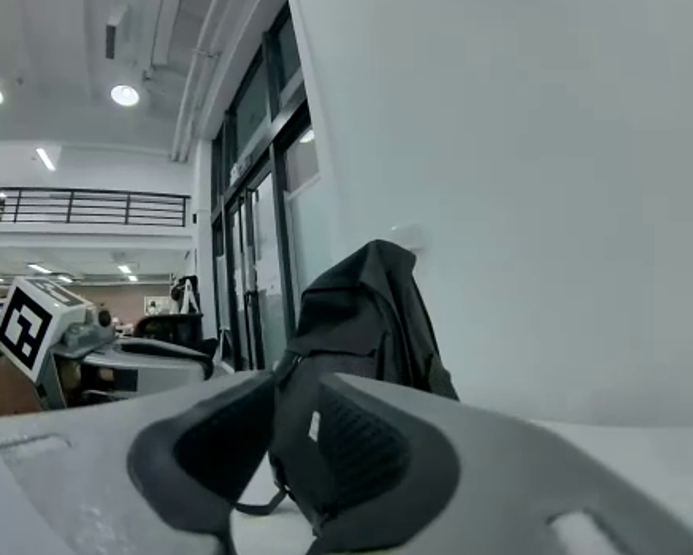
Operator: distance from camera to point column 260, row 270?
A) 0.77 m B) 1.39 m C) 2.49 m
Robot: C
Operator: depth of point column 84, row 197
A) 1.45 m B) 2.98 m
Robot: B
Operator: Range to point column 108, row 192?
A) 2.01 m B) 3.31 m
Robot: B
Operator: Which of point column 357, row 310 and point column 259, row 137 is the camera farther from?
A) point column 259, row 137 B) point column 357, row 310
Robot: A
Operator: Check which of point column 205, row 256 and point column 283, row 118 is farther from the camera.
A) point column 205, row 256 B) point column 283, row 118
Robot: A
